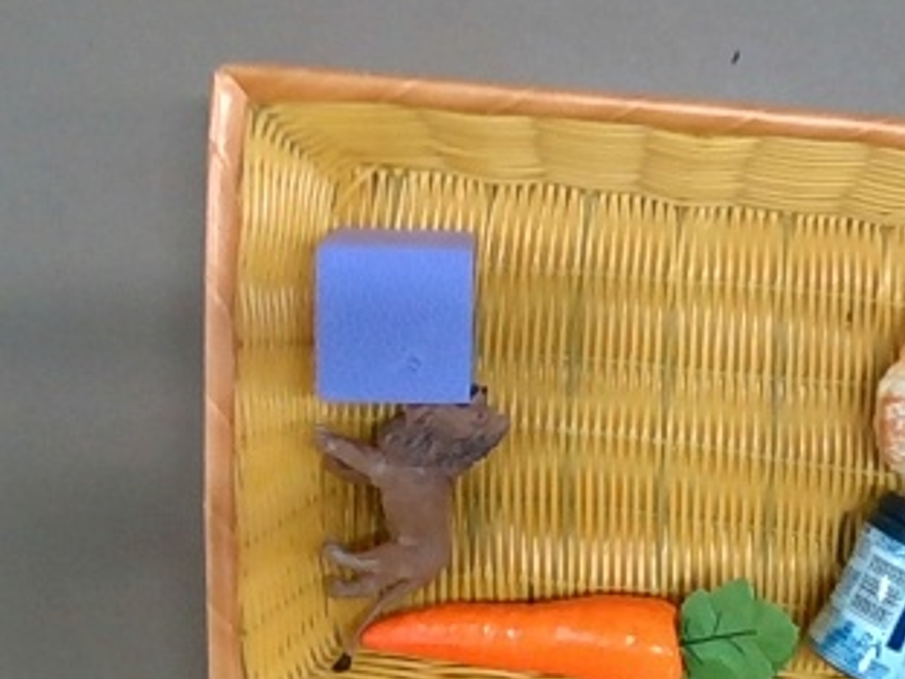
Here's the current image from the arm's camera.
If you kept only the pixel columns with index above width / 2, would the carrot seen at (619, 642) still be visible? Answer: yes
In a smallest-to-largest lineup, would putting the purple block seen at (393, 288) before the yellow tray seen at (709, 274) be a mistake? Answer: no
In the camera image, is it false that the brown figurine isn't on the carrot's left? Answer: yes
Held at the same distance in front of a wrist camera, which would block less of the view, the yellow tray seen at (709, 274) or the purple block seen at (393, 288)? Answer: the purple block
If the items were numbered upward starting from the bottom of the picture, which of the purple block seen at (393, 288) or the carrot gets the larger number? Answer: the purple block
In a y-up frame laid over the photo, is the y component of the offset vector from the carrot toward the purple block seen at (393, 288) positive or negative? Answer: positive
